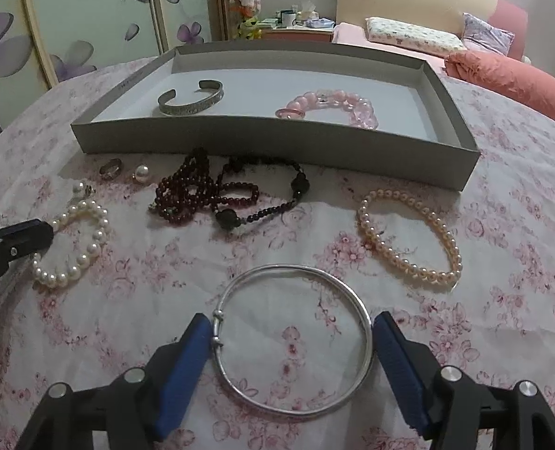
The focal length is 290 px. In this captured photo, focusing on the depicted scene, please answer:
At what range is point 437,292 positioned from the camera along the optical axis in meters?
0.123

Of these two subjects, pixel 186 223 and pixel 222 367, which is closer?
pixel 222 367

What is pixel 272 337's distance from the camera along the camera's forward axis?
0.380ft

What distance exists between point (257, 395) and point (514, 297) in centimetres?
14.4

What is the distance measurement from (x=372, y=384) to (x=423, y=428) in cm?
4.6

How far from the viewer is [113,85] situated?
347mm

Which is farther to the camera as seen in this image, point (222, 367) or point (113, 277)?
point (113, 277)

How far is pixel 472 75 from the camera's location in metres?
0.840

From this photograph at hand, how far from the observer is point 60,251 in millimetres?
152

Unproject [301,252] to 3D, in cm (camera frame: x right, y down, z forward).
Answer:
(1.2, 1.4, 14.3)

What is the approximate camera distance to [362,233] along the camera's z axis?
0.491 feet

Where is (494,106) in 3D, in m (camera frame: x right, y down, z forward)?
(0.278, -0.162, 0.273)

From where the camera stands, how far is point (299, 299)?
0.127m

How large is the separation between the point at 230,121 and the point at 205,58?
0.225 metres

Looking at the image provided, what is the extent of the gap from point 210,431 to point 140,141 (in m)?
0.197

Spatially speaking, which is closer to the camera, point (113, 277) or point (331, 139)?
point (113, 277)

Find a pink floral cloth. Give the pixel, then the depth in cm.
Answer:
(529, 269), 12.5 cm

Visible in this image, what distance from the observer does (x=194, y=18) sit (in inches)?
58.37
